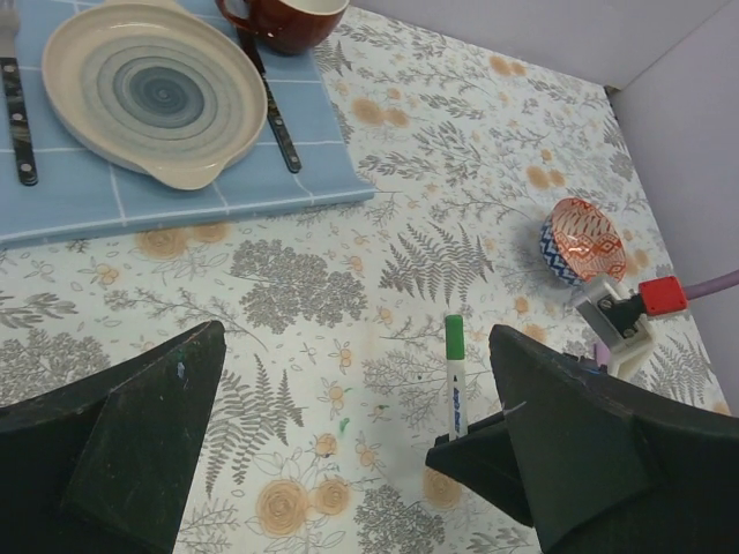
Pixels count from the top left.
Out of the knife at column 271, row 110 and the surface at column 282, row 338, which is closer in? the surface at column 282, row 338
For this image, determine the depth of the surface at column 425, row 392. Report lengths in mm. 430 mm
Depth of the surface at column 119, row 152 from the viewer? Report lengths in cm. 36.9 cm
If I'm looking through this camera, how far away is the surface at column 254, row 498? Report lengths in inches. 13.3 in
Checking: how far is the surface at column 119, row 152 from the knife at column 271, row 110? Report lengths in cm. 16.2 cm
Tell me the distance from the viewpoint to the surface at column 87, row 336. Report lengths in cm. 33.0 cm
